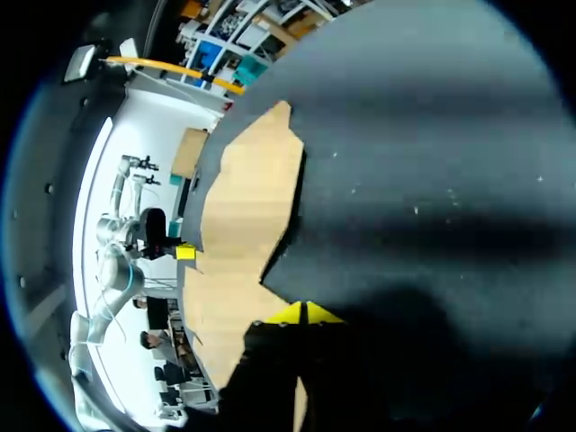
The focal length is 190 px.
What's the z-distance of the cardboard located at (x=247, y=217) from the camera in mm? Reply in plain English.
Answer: The camera is 178 millimetres from the cardboard located at (x=247, y=217).
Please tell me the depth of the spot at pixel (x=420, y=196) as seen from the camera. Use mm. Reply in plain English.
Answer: It's about 68 millimetres away.
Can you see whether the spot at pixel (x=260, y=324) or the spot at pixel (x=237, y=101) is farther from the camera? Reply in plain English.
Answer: The spot at pixel (x=237, y=101) lies farther out.
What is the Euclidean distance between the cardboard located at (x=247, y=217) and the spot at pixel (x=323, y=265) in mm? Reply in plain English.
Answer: Best guess: 104 millimetres.
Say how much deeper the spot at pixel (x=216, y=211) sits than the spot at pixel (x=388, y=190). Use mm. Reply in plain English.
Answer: Roughly 185 millimetres farther from the camera.
